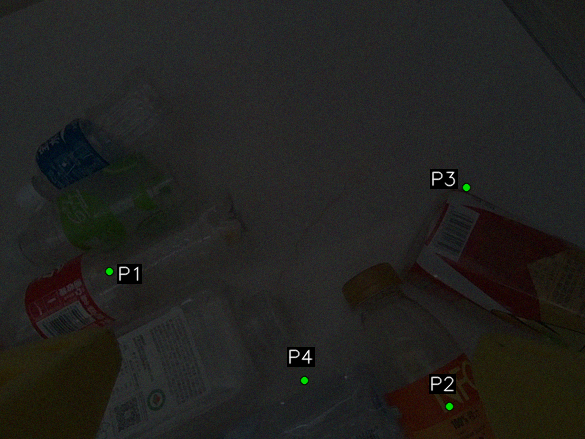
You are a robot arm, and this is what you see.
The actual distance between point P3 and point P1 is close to 11.3 inches.
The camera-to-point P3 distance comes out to 11.6 inches.
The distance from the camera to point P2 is 7.8 inches.
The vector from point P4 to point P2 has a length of 4.1 inches.
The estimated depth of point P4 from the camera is 10.5 inches.
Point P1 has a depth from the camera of 10.3 inches.
